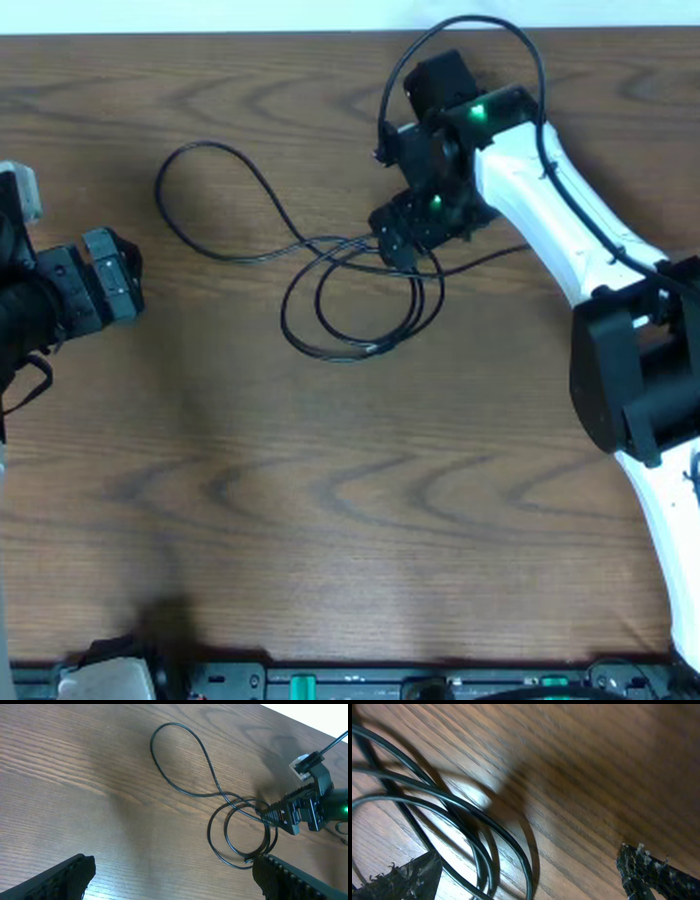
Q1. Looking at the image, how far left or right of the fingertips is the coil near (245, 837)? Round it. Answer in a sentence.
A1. To be in line with the coil near (245, 837), the fingertips should slide 15 centimeters to the right.

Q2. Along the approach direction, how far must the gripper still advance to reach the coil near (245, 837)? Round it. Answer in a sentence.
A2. The along-axis distance from the fingertips to the coil near (245, 837) works out to 24 centimeters.

